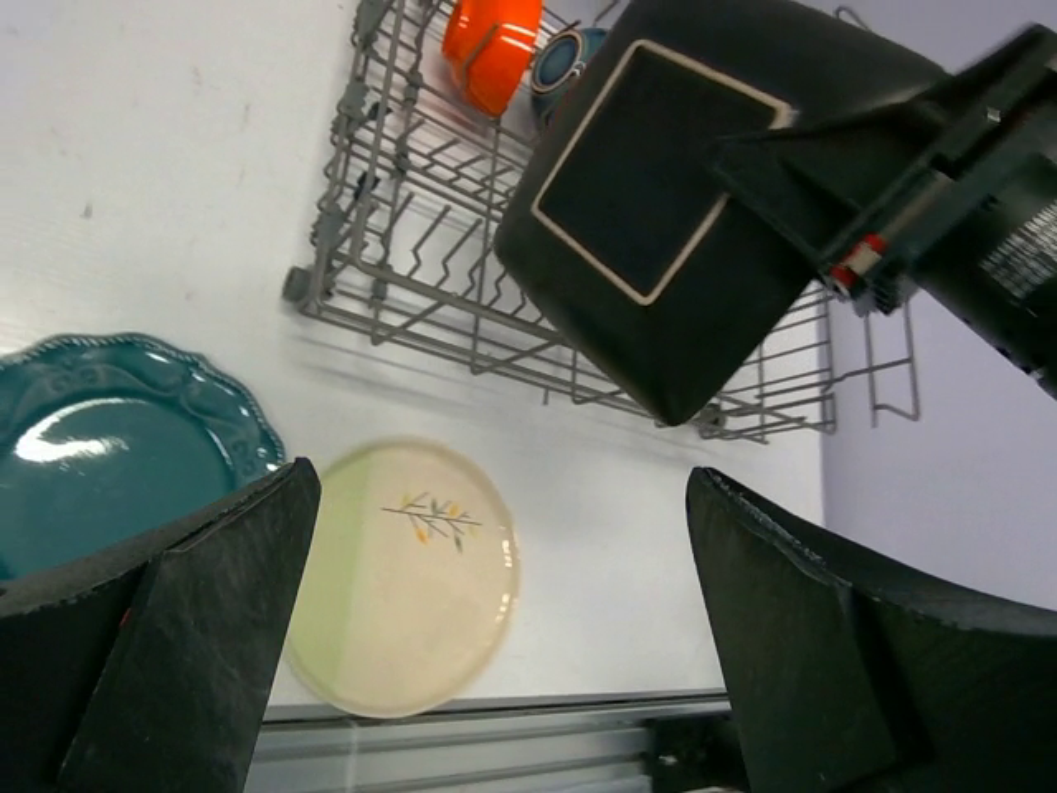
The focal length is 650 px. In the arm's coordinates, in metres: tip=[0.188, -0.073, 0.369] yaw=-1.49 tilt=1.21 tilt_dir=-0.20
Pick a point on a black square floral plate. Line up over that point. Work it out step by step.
Black square floral plate: pixel (661, 180)
Spot straight below the gripper: (204, 524)
Error right in the picture ≈ 0.123 m
Error up in the picture ≈ 0.152 m
Picture right, in the arm's axes = (cos(yaw), sin(yaw)) = (cos(-1.49), sin(-1.49)) = (0.081, -0.997)
Picture up, in the arm's axes = (-sin(yaw), cos(yaw)) = (0.997, 0.081)
Move = error right × picture right + error up × picture up = 0.123 × (0.081, -0.997) + 0.152 × (0.997, 0.081) = (0.162, -0.110) m
New position = tip + move = (0.188, -0.073) + (0.162, -0.110) = (0.350, -0.183) m
Distance to move = √(0.162² + (-0.110)²) = 0.196 m
Lined up already (within 0.02 m)? 0.196 ≥ 0.02, so no
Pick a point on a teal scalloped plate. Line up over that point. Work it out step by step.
Teal scalloped plate: pixel (116, 455)
Spot straight below the gripper: (204, 524)
Error right in the picture ≈ -0.058 m
Error up in the picture ≈ 0.041 m
Picture right, in the arm's axes = (cos(yaw), sin(yaw)) = (cos(-1.49), sin(-1.49)) = (0.081, -0.997)
Picture up, in the arm's axes = (-sin(yaw), cos(yaw)) = (0.997, 0.081)
Move = error right × picture right + error up × picture up = -0.058 × (0.081, -0.997) + 0.041 × (0.997, 0.081) = (0.036, 0.061) m
New position = tip + move = (0.188, -0.073) + (0.036, 0.061) = (0.224, -0.012) m
Distance to move = √(0.036² + 0.061²) = 0.071 m
Lined up already (within 0.02 m)? 0.071 ≥ 0.02, so no
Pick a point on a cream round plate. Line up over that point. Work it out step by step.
Cream round plate: pixel (405, 570)
Spot straight below the gripper: (204, 524)
Error right in the picture ≈ 0.148 m
Error up in the picture ≈ -0.030 m
Picture right, in the arm's axes = (cos(yaw), sin(yaw)) = (cos(-1.49), sin(-1.49)) = (0.081, -0.997)
Picture up, in the arm's axes = (-sin(yaw), cos(yaw)) = (0.997, 0.081)
Move = error right × picture right + error up × picture up = 0.148 × (0.081, -0.997) + (-0.030) × (0.997, 0.081) = (-0.018, -0.150) m
New position = tip + move = (0.188, -0.073) + (-0.018, -0.150) = (0.170, -0.223) m
Distance to move = √((-0.018)² + (-0.150)²) = 0.151 m
Lined up already (within 0.02 m)? 0.151 ≥ 0.02, so no
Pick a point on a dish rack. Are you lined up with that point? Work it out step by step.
Dish rack: pixel (413, 248)
Spot straight below the gripper: (204, 524)
Error right in the picture ≈ 0.136 m
Error up in the picture ≈ 0.239 m
Picture right, in the arm's axes = (cos(yaw), sin(yaw)) = (cos(-1.49), sin(-1.49)) = (0.081, -0.997)
Picture up, in the arm's axes = (-sin(yaw), cos(yaw)) = (0.997, 0.081)
Move = error right × picture right + error up × picture up = 0.136 × (0.081, -0.997) + 0.239 × (0.997, 0.081) = (0.249, -0.116) m
New position = tip + move = (0.188, -0.073) + (0.249, -0.116) = (0.437, -0.189) m
Distance to move = √(0.249² + (-0.116)²) = 0.275 m
Lined up (within 0.02 m)? 0.275 ≥ 0.02, so no
